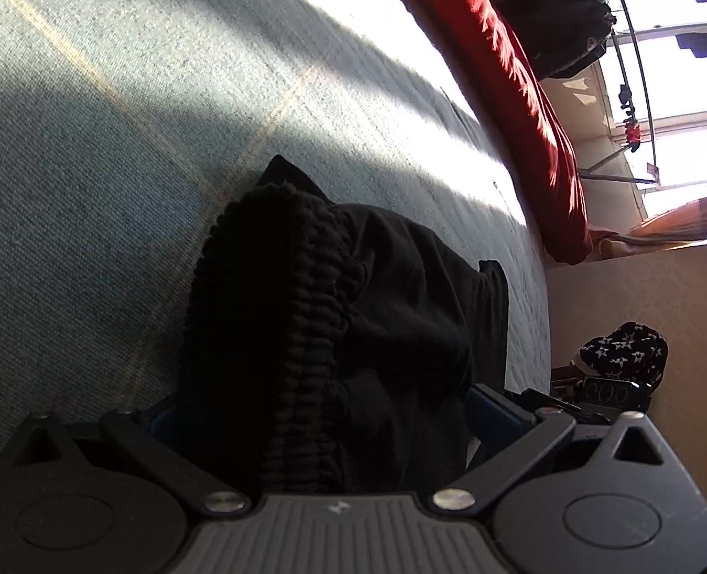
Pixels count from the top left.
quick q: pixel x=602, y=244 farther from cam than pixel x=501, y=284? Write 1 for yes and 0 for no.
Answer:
1
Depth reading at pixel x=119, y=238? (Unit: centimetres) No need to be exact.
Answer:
11
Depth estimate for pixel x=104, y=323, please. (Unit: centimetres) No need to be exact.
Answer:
11
